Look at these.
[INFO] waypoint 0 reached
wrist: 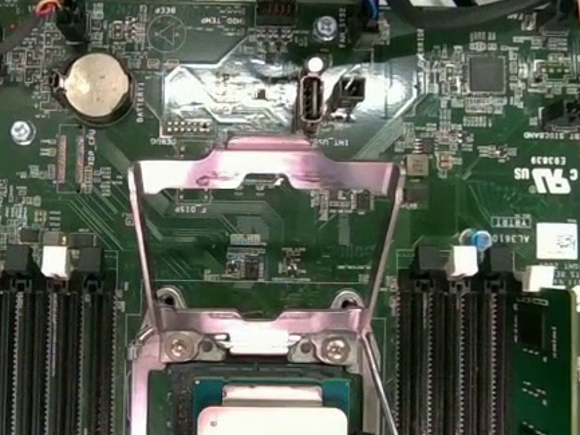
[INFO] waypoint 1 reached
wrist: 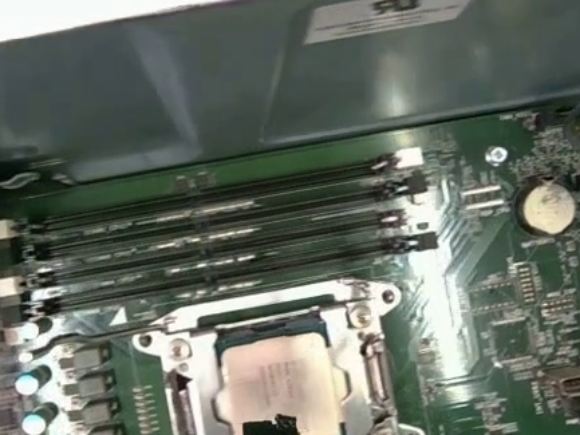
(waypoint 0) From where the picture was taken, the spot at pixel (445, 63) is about 18 centimeters away.
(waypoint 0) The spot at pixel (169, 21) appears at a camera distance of 17 centimeters.
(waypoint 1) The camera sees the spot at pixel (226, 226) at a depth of 20 centimeters.
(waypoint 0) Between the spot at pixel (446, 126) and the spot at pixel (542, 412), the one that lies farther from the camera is the spot at pixel (446, 126).
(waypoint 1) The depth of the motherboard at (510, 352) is 21 centimeters.
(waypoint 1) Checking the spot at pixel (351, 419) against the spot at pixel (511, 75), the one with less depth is the spot at pixel (511, 75).
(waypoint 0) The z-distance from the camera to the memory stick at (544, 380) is 15 centimeters.
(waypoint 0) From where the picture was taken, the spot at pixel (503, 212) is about 17 centimeters away.
